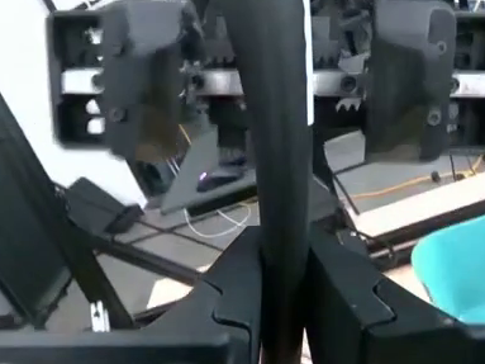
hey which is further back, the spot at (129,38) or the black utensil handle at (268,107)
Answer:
the spot at (129,38)
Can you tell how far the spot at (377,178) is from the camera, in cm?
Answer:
about 269.3 centimeters
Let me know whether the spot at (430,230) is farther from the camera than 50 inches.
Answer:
nope
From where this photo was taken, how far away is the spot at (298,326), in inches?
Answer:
about 3.6 inches
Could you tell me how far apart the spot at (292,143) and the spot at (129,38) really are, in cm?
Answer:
about 10.5 centimeters
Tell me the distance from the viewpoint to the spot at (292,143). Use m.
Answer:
about 0.071 meters
